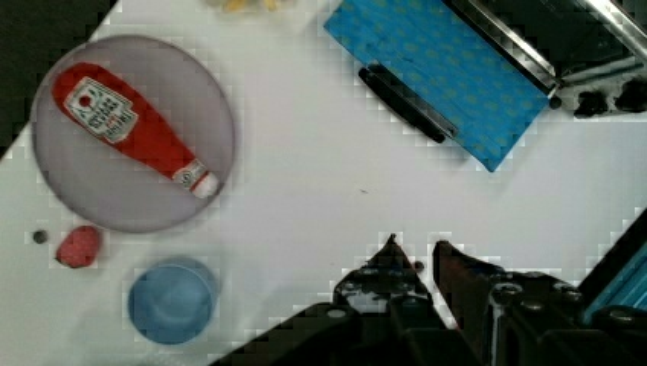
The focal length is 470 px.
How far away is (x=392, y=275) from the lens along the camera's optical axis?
13.7 centimetres

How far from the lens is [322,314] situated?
10.7cm

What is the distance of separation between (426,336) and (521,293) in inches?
2.11

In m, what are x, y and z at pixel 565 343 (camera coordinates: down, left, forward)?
(0.034, -0.048, 0.097)

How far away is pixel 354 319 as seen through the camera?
0.362 feet

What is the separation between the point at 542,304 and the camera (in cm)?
12.0

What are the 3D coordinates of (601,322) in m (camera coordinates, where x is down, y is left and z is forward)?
(0.033, -0.061, 0.106)

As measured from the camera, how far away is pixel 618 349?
8.3 centimetres

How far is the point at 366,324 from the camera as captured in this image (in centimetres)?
11.2

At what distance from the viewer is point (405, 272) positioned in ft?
0.465

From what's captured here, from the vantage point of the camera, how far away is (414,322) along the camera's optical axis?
10.1 centimetres

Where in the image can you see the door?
(443, 75)
